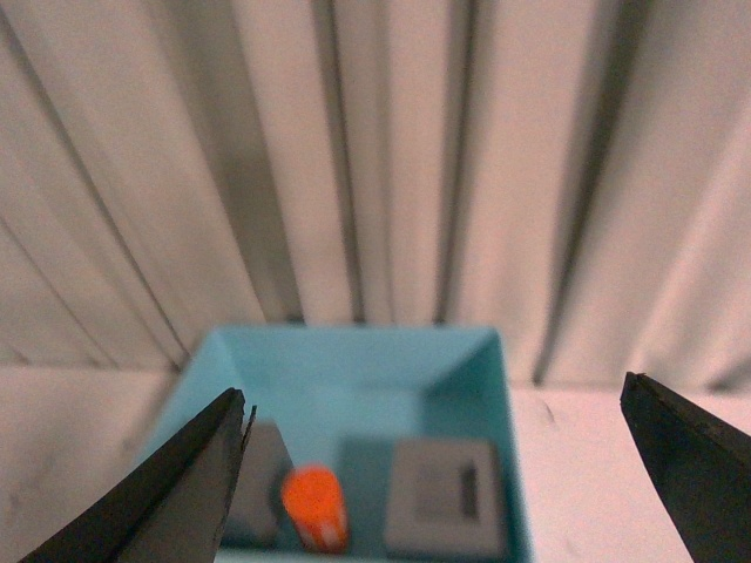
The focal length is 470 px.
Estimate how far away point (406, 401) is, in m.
0.52
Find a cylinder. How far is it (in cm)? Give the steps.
Position in the image: (316, 508)
Edges: (289, 516), (344, 505)
Size in pixels = √((344 - 289)² + (516 - 505)²) = 56 px
Actual size ≈ 4.4 cm
Depth = focal length · actual size / size in pixels = 470 · 4.4 / 56 = 36.9 cm
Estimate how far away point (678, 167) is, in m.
0.33
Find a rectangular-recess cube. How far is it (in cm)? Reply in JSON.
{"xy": [446, 496], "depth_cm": 35.4}
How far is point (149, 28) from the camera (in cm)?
33.2
